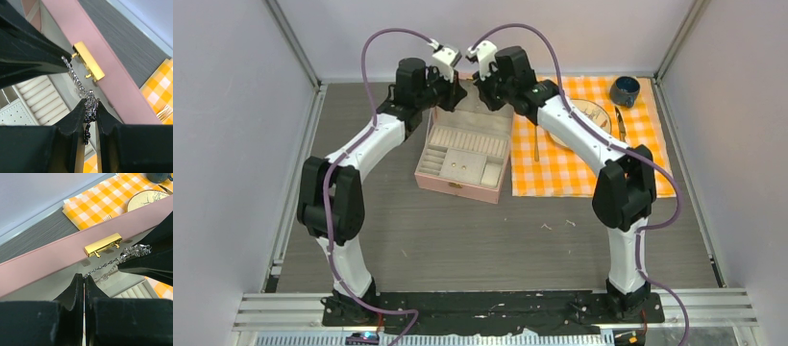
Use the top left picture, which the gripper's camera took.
* **the spot at x=85, y=129 distance to camera:** 10.7 centimetres
* **the spot at x=54, y=20 range from camera:** 11.2 centimetres
* **the spot at x=116, y=9 z distance from camera:** 38.3 centimetres
* **distance the spot at x=54, y=20 to the spot at x=165, y=151:** 11.4 centimetres
* **the spot at x=54, y=18 distance from lens:** 11.1 centimetres
